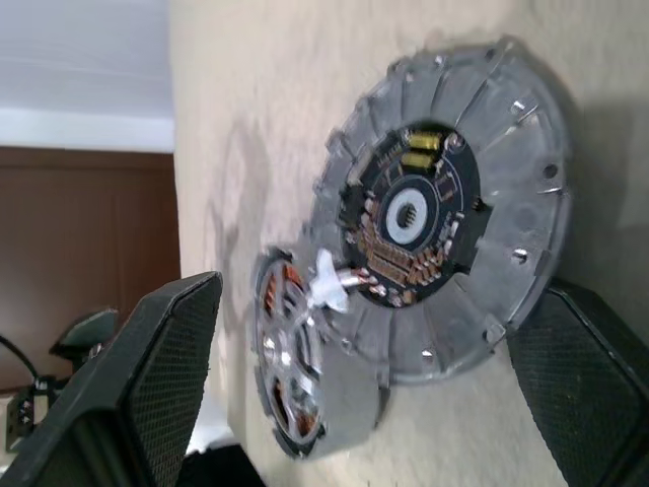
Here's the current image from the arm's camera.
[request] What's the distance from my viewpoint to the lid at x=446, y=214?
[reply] It's about 9.8 cm away.
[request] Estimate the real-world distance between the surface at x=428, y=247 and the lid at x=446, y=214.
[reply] Close to 1.0 cm.
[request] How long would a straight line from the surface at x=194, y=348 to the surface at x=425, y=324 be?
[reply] Estimated: 5.4 cm.
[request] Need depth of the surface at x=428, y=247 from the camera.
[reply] The surface at x=428, y=247 sits about 10.3 cm away.
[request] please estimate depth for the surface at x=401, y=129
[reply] About 11.5 cm.
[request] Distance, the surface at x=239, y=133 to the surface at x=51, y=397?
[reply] Just about 23.1 cm.
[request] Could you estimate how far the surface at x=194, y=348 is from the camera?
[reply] That's 8.2 cm.
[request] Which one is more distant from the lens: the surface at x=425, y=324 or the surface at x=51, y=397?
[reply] The surface at x=51, y=397, I'd say.
